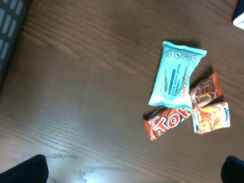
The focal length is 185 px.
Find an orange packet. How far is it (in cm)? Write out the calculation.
Pixel: (212, 118)
Opposite edges: (193, 122), (229, 113)
Apparent size = √((229 - 193)² + (122 - 113)²) = 37 px
Actual size ≈ 7.6 cm
Distance from the camera = focal length · actual size / apparent size = 185 · 7.6 / 37 = 38.0 cm
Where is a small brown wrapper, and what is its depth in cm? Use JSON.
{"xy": [204, 91], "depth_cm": 36.6}
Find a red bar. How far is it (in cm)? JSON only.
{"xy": [169, 122], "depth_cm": 36.3}
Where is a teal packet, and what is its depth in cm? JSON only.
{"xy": [175, 74], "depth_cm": 34.9}
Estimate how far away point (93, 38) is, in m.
0.351
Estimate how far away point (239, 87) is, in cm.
41.3
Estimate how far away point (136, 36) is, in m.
0.366
